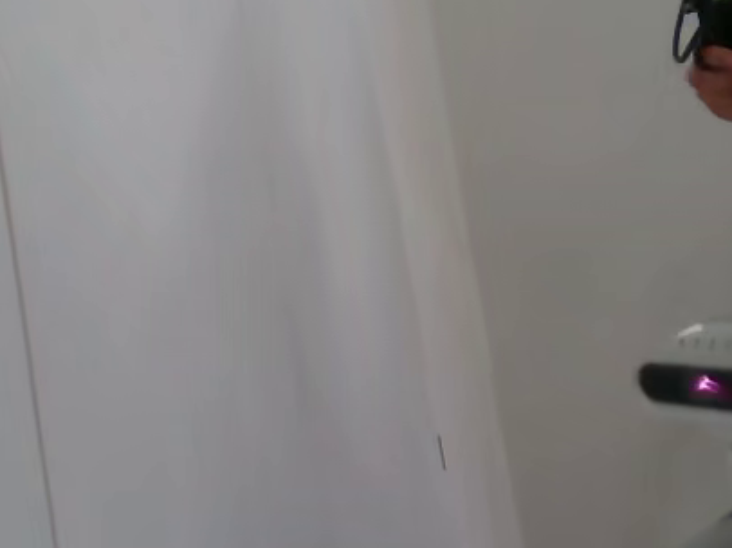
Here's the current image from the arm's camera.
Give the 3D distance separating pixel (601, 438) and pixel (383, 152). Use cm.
55.5 cm
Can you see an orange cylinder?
no
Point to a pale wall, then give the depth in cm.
(186, 231), 78.6 cm
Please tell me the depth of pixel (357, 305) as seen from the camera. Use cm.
109.8 cm
